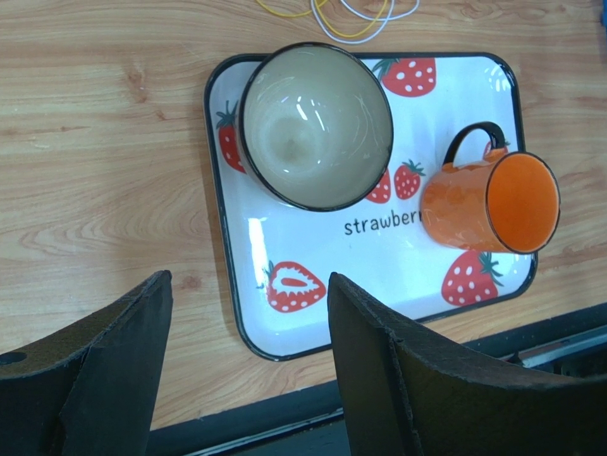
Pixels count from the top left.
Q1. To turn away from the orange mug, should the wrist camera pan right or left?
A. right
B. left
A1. B

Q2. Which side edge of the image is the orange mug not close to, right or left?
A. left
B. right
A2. A

